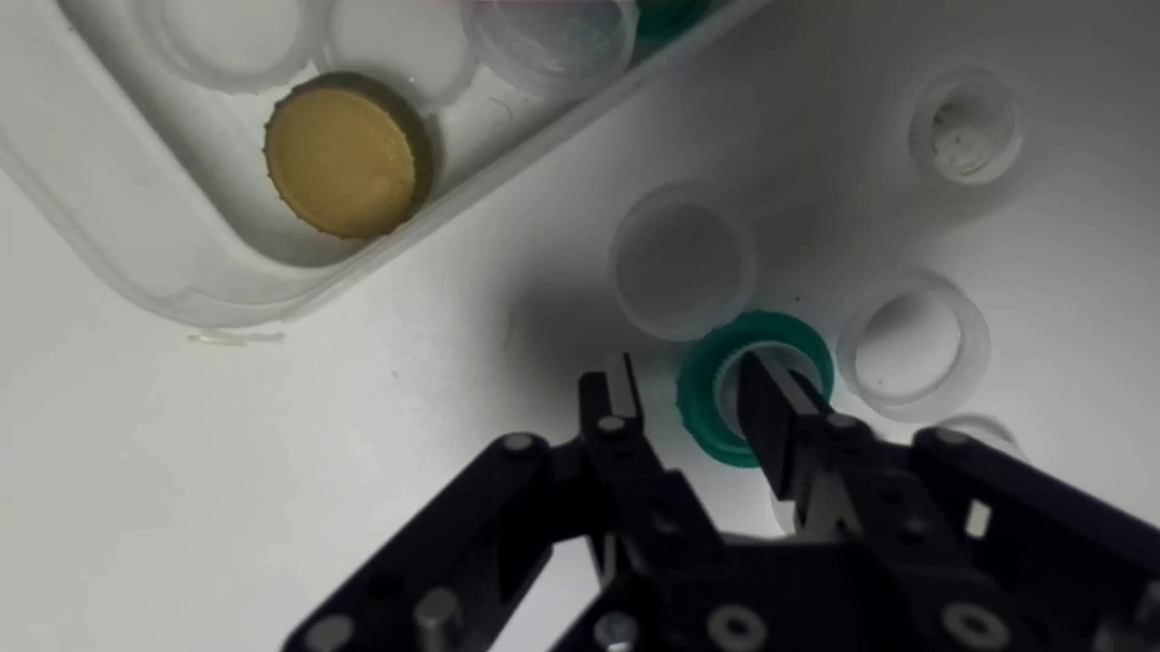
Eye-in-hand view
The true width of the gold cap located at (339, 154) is 3.9 cm.
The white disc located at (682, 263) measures 4.1 cm across.
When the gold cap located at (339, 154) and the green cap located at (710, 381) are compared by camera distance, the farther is the green cap.
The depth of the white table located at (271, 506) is 18.3 cm.
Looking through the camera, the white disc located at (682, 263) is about 17.6 cm away.
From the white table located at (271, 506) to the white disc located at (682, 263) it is 14.0 cm.
